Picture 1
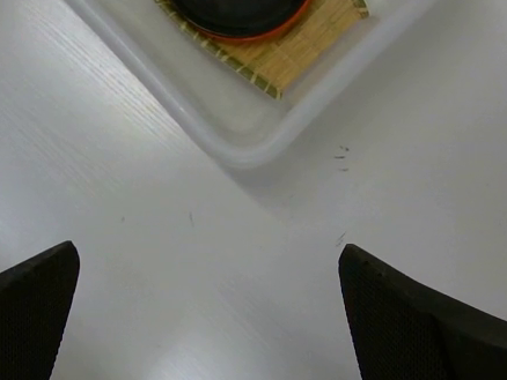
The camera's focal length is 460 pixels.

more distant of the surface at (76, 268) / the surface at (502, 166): surface at (502, 166)
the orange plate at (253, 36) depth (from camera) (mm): 442
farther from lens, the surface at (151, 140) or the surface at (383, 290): surface at (151, 140)
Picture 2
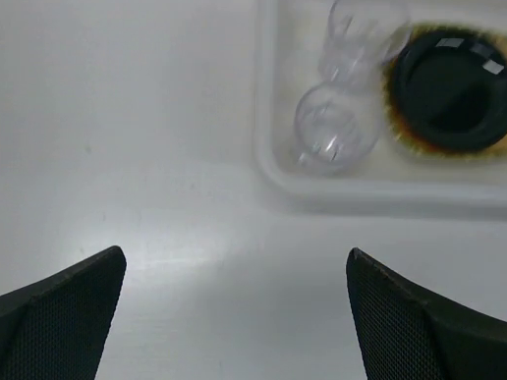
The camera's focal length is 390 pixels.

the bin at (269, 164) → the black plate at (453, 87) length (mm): 269
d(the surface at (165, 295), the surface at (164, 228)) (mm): 75
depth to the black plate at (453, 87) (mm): 457
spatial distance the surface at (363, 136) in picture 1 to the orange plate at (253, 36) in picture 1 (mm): 159
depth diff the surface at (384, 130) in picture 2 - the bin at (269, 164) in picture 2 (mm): 142
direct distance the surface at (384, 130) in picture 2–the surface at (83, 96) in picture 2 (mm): 364
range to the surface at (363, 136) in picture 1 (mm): 495
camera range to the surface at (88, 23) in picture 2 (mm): 480
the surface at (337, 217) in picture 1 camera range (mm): 494
